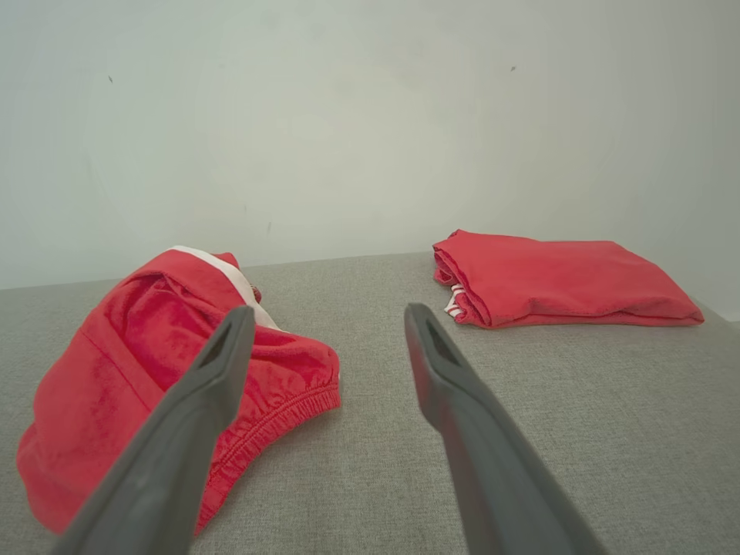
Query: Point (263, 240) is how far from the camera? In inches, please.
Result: The camera is 25.3 inches from point (263, 240).
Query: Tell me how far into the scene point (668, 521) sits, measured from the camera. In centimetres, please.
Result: The depth is 19.2 centimetres.
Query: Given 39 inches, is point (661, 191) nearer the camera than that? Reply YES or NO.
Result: YES
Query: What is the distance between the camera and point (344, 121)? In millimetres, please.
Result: 570 millimetres or so.
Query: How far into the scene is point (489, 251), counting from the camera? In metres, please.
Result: Close to 0.408 metres.
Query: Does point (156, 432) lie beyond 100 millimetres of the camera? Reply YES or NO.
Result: NO
